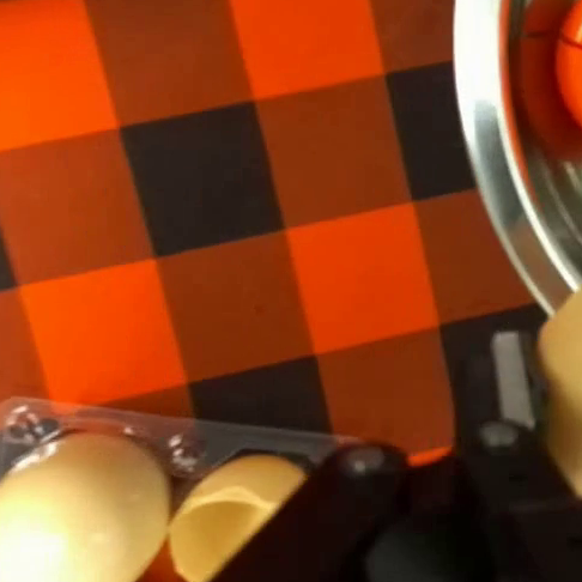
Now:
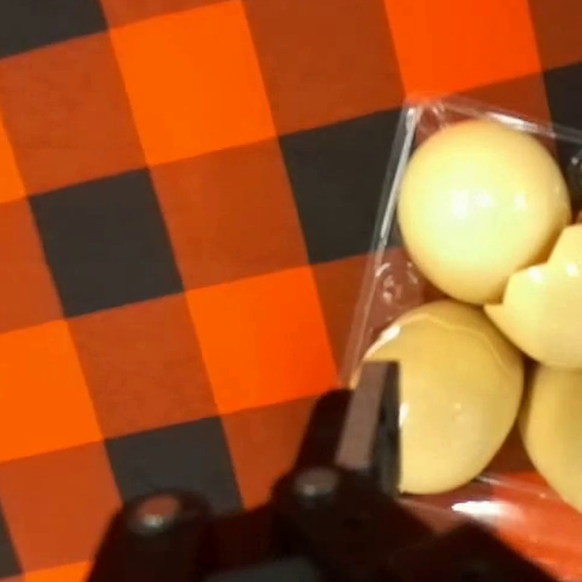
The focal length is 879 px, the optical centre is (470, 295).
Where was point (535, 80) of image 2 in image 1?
[180, 390]
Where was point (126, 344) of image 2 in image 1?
out of view
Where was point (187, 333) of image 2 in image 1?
out of view
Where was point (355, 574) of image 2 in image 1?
on the gripper
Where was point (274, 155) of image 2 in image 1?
out of view
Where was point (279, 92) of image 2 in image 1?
out of view
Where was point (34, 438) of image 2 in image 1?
out of view
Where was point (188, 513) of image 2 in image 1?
on the gripper
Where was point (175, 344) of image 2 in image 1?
out of view
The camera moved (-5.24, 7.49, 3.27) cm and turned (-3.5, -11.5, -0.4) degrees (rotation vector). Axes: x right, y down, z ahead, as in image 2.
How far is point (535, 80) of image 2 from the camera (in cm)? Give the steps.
In image 1: (180, 390)
Lens distortion: small
Without the rotation = (180, 390) rotated by (3.5, 11.5, 0.4) degrees = (366, 332)
Parallax in y = 332 - 80 = 252 px
Pixels from centre = 332 - 295 = 37 px
Depth = (focal length * move down - pixels from centre * move ahead) / parallax = (879 * 7.49 - 37 * 3.27) / 252 = (6583.71 - 120.99) / 252 = 6462.72 / 252 = 25.6 cm
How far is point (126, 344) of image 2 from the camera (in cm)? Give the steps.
In image 1: out of view, so can't triangulate
Estimated depth ≈ 28.0 cm
